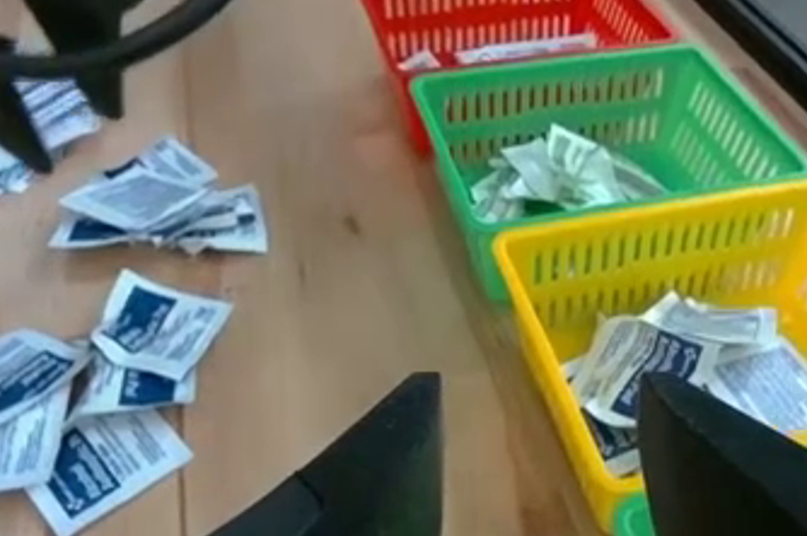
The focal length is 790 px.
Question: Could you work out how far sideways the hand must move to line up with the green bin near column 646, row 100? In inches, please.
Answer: 2.9in right.

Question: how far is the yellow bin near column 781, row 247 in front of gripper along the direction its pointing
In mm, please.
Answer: 227mm.

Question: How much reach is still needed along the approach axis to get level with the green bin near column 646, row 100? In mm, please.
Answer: 322mm.

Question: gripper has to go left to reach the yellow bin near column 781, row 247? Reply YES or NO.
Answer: NO.

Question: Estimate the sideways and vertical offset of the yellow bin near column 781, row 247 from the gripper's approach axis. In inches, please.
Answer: 4.6in right; 1.9in down.

